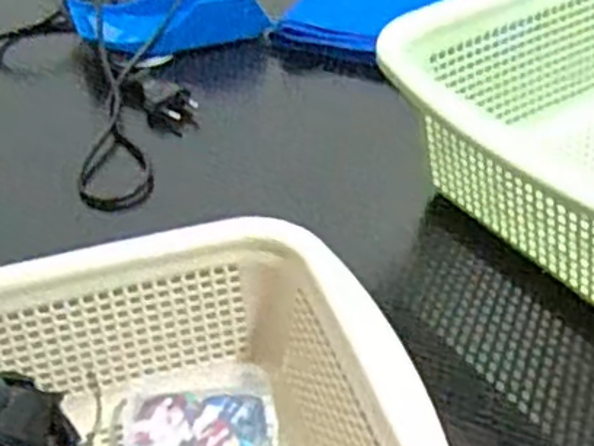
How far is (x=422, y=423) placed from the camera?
32.8 cm

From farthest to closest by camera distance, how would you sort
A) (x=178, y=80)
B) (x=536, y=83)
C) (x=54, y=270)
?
1. (x=178, y=80)
2. (x=536, y=83)
3. (x=54, y=270)

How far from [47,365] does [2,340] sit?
24 mm

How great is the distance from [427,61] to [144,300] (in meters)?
0.22

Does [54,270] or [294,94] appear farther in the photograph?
[294,94]

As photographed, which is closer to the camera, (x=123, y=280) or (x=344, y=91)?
(x=123, y=280)

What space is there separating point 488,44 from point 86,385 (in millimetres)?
305

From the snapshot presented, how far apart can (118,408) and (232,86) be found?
0.31m

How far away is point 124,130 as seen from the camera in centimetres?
62.6

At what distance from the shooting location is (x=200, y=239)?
406 mm

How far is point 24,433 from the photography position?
388 millimetres

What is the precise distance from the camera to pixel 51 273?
0.40 metres

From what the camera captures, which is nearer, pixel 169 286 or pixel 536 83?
pixel 169 286

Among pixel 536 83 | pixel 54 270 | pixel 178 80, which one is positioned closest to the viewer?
pixel 54 270

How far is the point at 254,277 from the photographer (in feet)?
1.38

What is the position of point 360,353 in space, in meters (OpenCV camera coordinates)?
(0.024, 0.050, 0.354)

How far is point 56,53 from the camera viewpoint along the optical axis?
801mm

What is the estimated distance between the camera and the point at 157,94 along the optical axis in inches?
24.89

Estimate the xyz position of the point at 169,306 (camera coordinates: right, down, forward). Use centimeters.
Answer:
(-5.8, 3.8, 42.0)

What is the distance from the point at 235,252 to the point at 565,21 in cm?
29.5

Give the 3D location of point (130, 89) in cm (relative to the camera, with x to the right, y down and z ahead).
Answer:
(-11.6, -9.3, 63.3)

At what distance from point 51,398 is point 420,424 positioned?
16.8cm

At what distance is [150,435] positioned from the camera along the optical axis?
0.40 m
